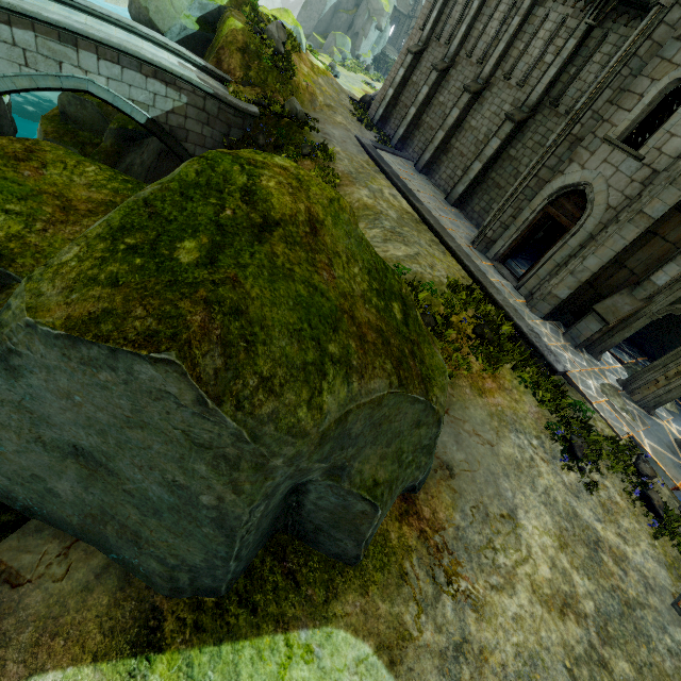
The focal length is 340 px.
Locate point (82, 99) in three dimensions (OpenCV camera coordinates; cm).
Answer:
(-1408, -1315, 1858)

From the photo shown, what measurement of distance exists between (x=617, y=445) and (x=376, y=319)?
27.7 feet

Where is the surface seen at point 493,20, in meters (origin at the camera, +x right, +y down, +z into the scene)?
(7.43, -15.57, 16.58)

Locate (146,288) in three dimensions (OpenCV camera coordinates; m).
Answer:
(-1.54, -0.41, 2.70)

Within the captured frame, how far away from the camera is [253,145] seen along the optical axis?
49.3 feet

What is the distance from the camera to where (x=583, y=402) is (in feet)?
31.9

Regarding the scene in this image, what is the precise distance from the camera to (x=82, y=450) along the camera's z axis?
128 inches

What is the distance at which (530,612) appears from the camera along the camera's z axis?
530cm

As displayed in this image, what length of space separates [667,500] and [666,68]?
11.9 meters

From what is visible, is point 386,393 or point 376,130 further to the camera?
point 376,130

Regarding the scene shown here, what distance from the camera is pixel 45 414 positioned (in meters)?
3.06

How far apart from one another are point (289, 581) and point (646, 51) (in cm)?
1595

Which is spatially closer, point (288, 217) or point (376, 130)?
point (288, 217)

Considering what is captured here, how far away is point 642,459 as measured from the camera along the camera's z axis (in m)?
8.84

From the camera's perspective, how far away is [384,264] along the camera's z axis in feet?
16.8

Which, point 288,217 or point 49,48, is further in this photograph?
point 49,48

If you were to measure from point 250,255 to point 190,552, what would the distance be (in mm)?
2928

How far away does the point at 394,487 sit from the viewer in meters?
4.34

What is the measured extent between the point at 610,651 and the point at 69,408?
8318 mm

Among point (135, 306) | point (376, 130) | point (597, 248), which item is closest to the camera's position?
point (135, 306)

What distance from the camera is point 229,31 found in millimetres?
16359

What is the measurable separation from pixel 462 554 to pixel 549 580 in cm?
179

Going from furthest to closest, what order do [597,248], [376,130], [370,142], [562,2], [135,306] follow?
[376,130] > [370,142] > [562,2] > [597,248] > [135,306]
